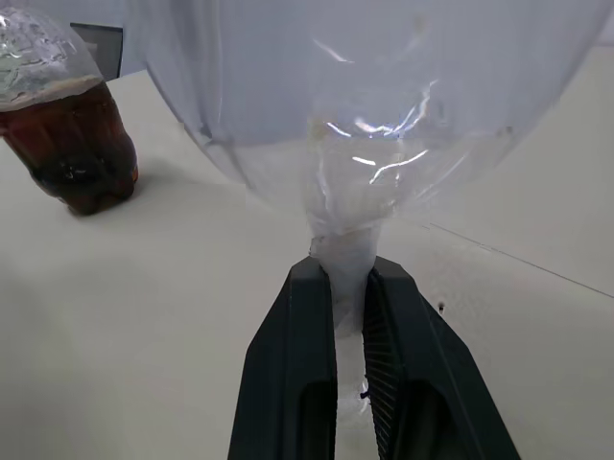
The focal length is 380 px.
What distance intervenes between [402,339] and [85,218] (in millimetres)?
259

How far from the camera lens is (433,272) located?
184 millimetres

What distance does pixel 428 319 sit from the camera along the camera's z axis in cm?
6.9

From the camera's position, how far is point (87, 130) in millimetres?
233

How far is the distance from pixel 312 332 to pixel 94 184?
0.777ft

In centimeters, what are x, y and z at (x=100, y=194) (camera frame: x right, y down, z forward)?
(-13.7, -2.4, 25.9)

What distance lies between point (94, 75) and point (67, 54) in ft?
0.060

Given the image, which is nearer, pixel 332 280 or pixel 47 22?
pixel 332 280

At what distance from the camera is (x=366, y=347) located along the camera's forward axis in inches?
3.12

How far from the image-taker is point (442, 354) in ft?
0.209

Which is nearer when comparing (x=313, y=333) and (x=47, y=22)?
(x=313, y=333)

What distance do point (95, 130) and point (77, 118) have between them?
0.013 metres

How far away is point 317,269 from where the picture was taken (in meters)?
0.081

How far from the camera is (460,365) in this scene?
6.3 cm

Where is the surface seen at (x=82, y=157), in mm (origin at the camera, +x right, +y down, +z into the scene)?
(-138, -45, 238)

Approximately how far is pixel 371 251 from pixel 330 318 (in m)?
0.021

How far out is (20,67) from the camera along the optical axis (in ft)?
0.665

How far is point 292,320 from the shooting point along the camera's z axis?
2.66 inches

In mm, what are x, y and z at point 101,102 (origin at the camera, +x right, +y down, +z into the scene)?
(-123, -78, 233)
